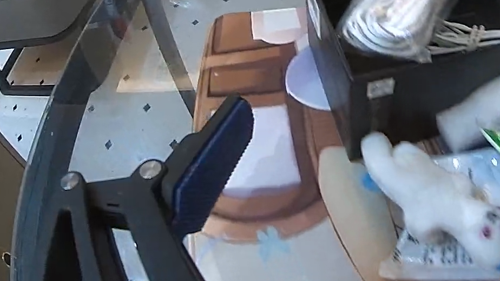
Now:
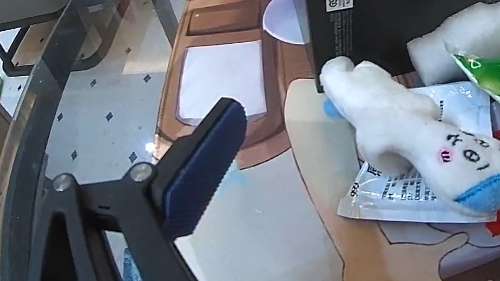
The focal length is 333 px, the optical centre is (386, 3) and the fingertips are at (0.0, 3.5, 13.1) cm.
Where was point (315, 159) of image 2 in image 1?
[354, 227]
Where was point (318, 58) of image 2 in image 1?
[354, 134]
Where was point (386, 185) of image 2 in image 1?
[425, 250]
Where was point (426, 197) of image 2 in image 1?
[464, 261]
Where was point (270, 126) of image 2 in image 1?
[307, 195]
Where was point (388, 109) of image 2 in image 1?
[435, 194]
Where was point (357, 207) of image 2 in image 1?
[399, 271]
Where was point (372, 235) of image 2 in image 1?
out of view
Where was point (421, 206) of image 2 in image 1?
[459, 268]
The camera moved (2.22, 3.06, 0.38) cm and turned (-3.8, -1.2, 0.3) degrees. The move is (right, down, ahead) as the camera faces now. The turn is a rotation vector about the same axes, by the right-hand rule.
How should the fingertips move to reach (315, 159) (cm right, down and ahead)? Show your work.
In image 1: (354, 227)
Lens distortion: noticeable, but triangulation still works here
Without the rotation = (354, 227) rotated by (3.8, 1.2, -0.3) degrees = (363, 196)
Shift in x = 363 - 315 = 48 px
Pixels from centre = 363 - 386 = -23 px
Depth = (focal length * move right - pixels from centre * move ahead) / shift = (333 * 2.22 - (-23) * 0.38) / 48 = (739.26 - (-8.74)) / 48 = 748 / 48 = 15.6 cm
Right of the camera ≈ -3.6 cm
Down from the camera ≈ 8.0 cm
Offset = (right, down, depth) - fingertips = (-3.6, 8.0, 15.6) - (0.0, 3.5, 13.1) = (-3.6, 4.5, 2.5) cm
Between the fingers? no
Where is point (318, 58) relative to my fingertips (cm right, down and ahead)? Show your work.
In image 1: (354, 134)
Lens distortion: too large to triangulate
Depth by eye ≈ 16.8 cm
Right of the camera = (x - centre x) * depth / focal length = (318 - 386) * 16.8 / 333 = -3.4 cm
Down from the camera = (y - centre y) * depth / focal length = (58 - 3) * 16.8 / 333 = 2.8 cm
Offset = (right, down, depth) - fingertips = (-3.4, 2.8, 16.8) - (0.0, 3.5, 13.1) = (-3.4, -0.7, 3.7) cm
Between the fingers? no
